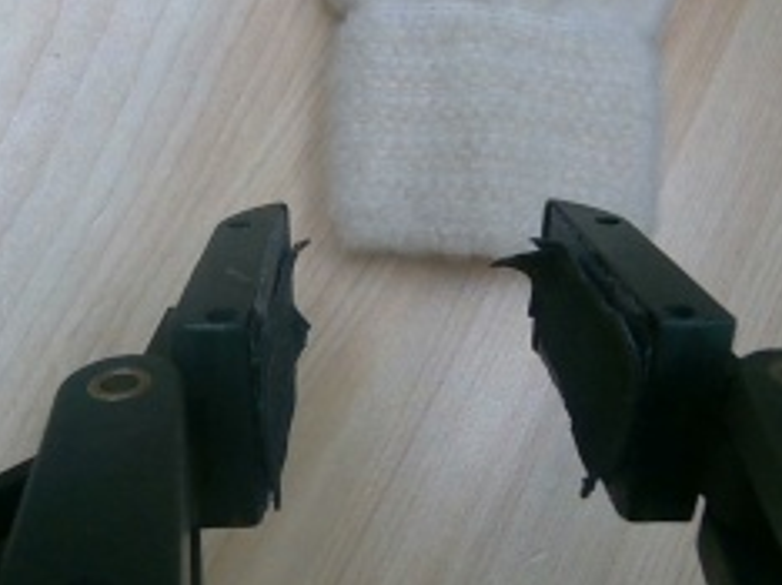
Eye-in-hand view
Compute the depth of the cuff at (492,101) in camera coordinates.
15.4 cm.

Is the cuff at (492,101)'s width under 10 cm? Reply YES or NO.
YES

